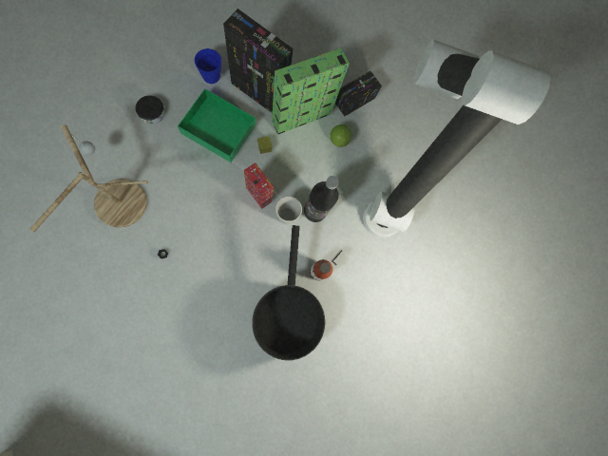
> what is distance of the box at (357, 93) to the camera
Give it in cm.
It's about 122.1 cm away.
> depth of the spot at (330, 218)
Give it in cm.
It's roughly 121.2 cm from the lens.
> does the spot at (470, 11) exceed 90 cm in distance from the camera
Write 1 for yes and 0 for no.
1
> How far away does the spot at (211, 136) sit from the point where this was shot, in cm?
Roughly 121.8 cm from the viewpoint.
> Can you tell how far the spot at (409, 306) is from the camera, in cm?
It's roughly 118.5 cm from the lens.
